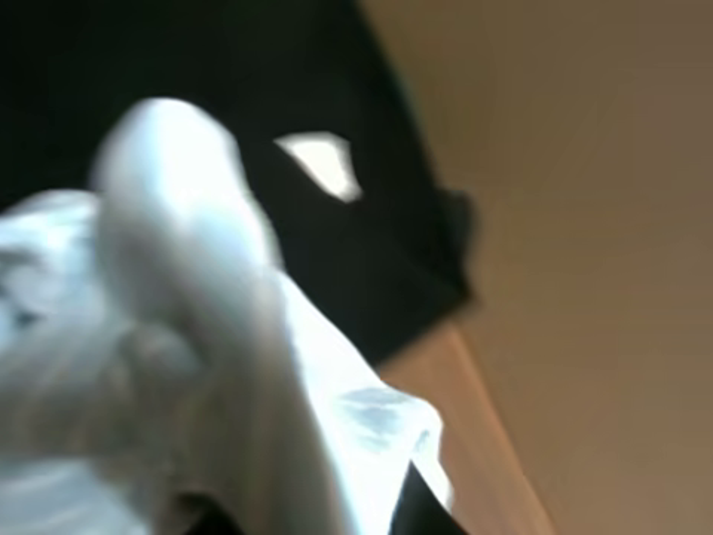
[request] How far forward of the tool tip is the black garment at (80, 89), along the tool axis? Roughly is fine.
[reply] The along-axis distance from the fingertips to the black garment at (80, 89) works out to 9 cm.
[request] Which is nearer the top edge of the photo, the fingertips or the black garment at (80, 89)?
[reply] The black garment at (80, 89) is nearer the top of the photo than the fingertips.
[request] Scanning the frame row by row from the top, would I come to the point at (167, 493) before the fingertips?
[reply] No.
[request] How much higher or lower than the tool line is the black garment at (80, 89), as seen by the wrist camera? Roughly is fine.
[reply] In the gripper frame, the vertical correction needed to align with the black garment at (80, 89) is 6 cm up.
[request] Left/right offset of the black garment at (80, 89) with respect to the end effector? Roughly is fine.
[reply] Laterally, the black garment at (80, 89) lies away from the gripper tips by 8 cm left.
